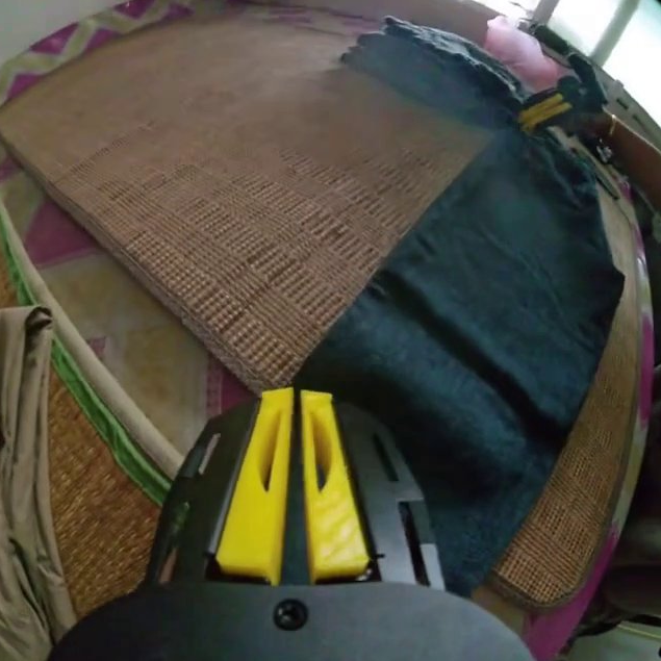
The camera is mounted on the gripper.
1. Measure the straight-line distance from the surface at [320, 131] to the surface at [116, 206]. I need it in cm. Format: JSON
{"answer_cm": 30.2}
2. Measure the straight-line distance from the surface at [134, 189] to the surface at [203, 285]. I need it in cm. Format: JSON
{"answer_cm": 19.2}
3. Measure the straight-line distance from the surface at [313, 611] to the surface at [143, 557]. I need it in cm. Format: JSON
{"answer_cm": 21.1}
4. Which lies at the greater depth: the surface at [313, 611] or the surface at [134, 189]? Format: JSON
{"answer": "surface at [134, 189]"}
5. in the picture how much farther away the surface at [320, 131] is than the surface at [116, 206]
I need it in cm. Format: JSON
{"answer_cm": 11.5}
